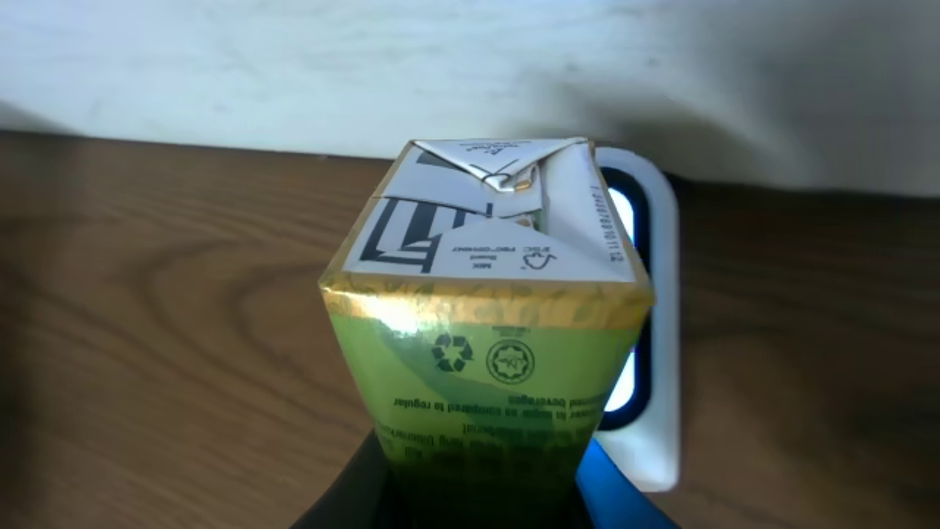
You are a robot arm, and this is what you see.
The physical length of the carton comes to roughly six centimetres.
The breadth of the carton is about four centimetres.
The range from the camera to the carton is five centimetres.
